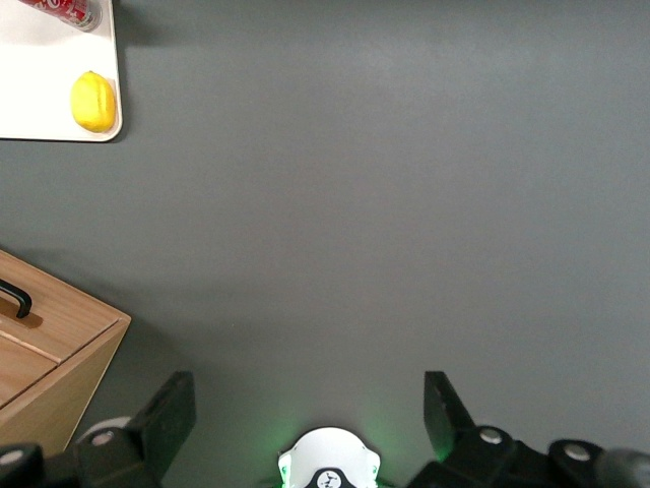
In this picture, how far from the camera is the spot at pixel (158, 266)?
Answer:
approx. 645 millimetres
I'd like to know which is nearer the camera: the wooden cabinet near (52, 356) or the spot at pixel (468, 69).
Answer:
the wooden cabinet near (52, 356)
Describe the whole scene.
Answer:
A mostly bare grey surface has a white tray in the top left corner, holding a yellow lemon-like item and part of a red can or bottle. A wooden unit with a black handle sits at the left edge. Black gripper parts and a white device with a green glow are along the bottom.
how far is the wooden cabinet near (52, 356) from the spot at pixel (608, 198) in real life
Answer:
approx. 868 millimetres
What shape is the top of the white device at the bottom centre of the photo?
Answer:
Domed
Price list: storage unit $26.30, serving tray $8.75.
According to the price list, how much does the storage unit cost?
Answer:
$26.30
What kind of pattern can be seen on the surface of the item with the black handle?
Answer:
It has a light brown wood grain pattern.
